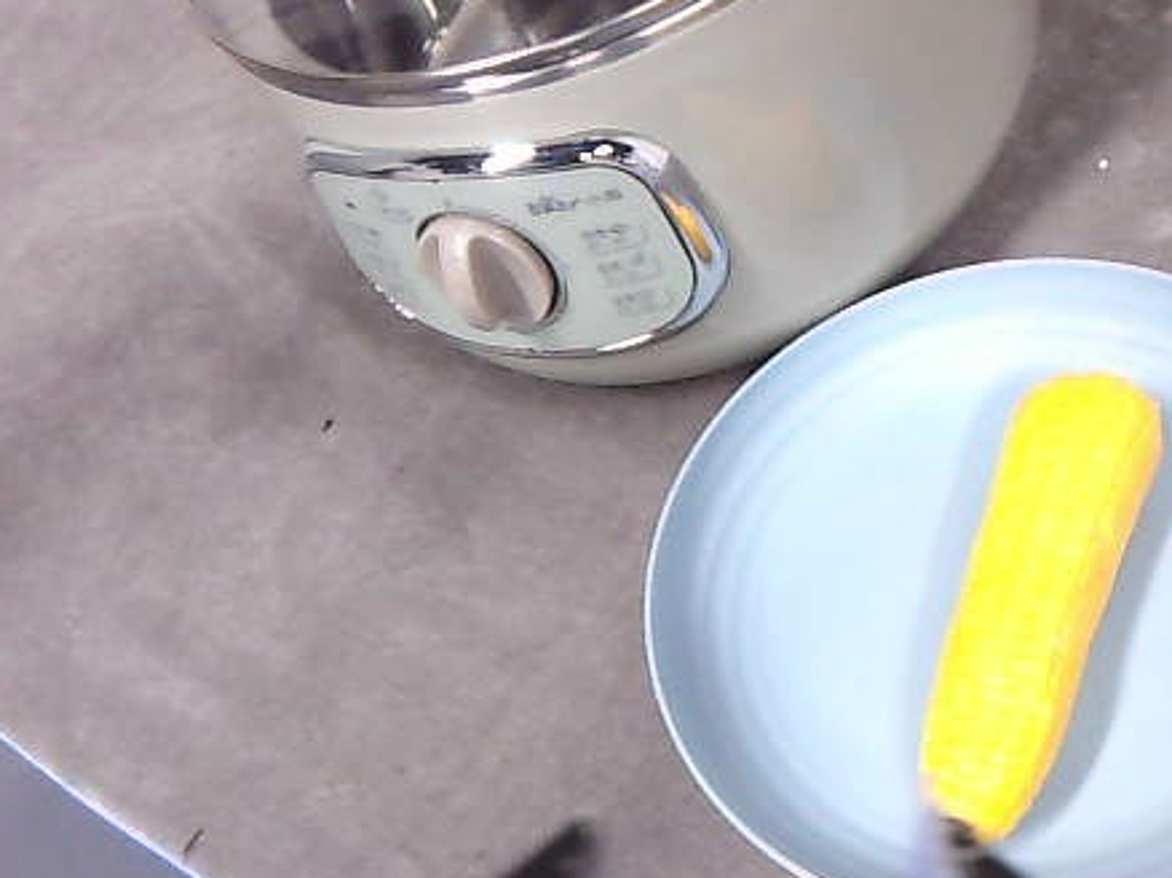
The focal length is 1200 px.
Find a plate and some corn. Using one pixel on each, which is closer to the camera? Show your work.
Plate: at (820, 512), depth ≈ 36.7 cm
Corn: at (1082, 445), depth ≈ 31.3 cm
Depths: 31.3 < 36.7
Closer to the camera: corn
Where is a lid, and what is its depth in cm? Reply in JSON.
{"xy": [333, 36], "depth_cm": 37.9}
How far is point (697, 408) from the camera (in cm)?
40.4
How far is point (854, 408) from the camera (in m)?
0.375
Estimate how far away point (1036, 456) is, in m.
0.315
